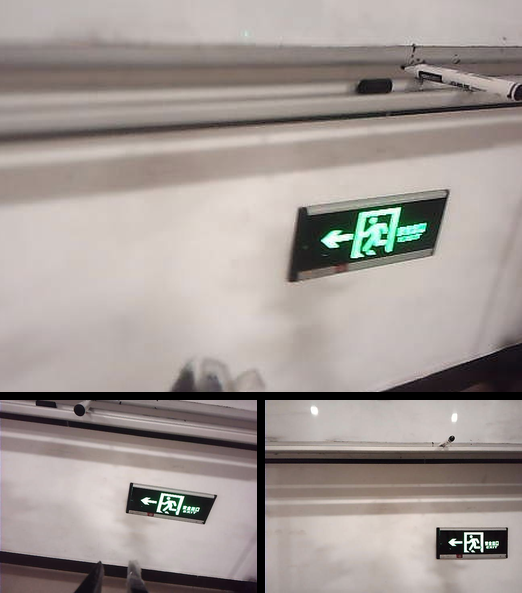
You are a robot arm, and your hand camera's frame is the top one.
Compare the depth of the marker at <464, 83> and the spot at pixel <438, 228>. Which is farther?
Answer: the spot at pixel <438, 228>
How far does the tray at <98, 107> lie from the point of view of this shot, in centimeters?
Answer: ~39.5 cm
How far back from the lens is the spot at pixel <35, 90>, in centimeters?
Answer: ~38.2 cm
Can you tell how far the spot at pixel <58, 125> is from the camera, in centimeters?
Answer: ~38.3 cm
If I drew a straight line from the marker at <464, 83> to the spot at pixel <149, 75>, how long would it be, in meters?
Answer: ~0.296 m
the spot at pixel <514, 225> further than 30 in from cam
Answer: yes
